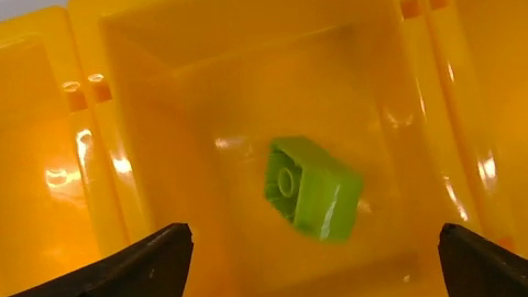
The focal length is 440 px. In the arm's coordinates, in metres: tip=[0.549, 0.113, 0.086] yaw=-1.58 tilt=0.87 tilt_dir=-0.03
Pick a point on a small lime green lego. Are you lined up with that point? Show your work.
Small lime green lego: at (312, 188)
Spot straight below the gripper: (313, 219)
Offset right in the picture: about 0.001 m
Offset up in the picture: about 0.014 m
Picture right, in the arm's axes = (cos(yaw), sin(yaw)) = (cos(-1.58), sin(-1.58)) = (-0.009, -1.000)
Picture up, in the arm's axes = (-sin(yaw), cos(yaw)) = (1.000, -0.009)
Move = offset right * picture right + offset up * picture up = 0.001 * (-0.009, -1.000) + 0.014 * (1.000, -0.009) = (0.014, -0.001) m
Target = tip + move = (0.549, 0.113) + (0.014, -0.001) = (0.563, 0.112) m
Distance to move = sqrt(0.014^2 + (-0.001)^2) = 0.014 m
Lined up (within 0.02 m)? 0.014 < 0.02, so yes
